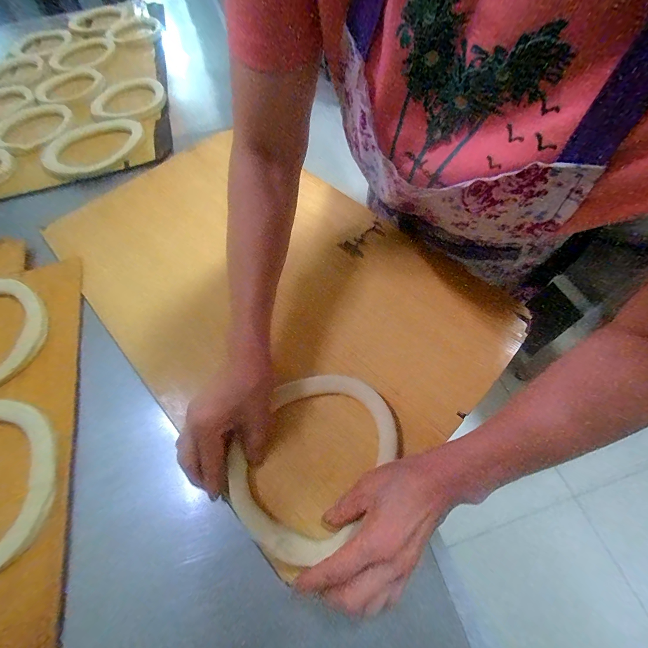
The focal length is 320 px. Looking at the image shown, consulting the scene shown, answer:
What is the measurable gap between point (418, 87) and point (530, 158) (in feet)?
0.290

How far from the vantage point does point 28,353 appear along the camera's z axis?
0.409 metres

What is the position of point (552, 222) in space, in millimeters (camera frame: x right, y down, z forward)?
(174, -77, 239)

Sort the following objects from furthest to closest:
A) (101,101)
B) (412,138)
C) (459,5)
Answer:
1. (101,101)
2. (412,138)
3. (459,5)

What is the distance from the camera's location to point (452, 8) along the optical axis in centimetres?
17.1

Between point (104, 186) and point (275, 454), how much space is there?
58.2 cm

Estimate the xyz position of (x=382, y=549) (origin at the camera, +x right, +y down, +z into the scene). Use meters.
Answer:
(0.044, 0.169, 0.235)

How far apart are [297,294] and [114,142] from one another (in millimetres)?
523

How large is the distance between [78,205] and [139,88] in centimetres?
40.1

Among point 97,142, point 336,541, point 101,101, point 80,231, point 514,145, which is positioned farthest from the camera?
point 101,101

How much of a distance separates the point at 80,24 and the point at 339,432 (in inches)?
59.95

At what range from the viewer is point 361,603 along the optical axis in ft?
0.789

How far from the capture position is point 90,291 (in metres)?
0.466

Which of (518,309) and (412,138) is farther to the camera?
(518,309)

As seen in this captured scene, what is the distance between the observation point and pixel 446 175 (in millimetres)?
246

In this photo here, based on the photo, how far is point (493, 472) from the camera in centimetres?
25.4

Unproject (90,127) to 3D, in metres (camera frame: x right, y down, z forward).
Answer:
(-0.487, -0.410, 0.657)

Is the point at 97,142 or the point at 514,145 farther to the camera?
the point at 97,142

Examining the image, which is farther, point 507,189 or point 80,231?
point 80,231

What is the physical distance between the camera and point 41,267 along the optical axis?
0.475m

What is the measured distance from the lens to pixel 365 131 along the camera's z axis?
0.256 m

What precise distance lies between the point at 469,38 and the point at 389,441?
31.5cm

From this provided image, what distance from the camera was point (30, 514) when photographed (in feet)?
1.034
